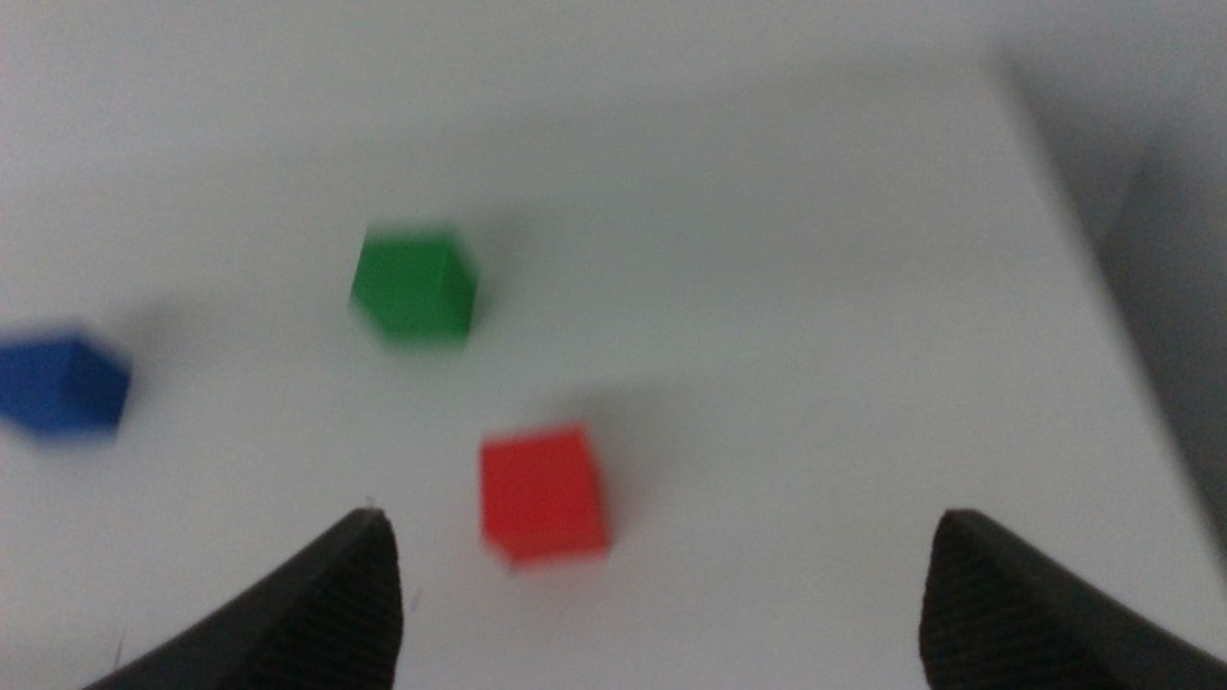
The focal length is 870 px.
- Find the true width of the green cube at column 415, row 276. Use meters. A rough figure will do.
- Roughly 0.07 meters.
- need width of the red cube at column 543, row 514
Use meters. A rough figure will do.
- My estimate is 0.05 meters.
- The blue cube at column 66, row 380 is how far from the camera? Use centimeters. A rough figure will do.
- The camera is 45 centimeters from the blue cube at column 66, row 380.
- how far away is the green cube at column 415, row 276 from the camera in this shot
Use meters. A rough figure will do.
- Close to 0.47 meters.
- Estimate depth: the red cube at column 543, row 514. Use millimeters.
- The red cube at column 543, row 514 sits about 386 millimeters away.
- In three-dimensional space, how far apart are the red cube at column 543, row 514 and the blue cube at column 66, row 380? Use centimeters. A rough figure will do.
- ~27 centimeters
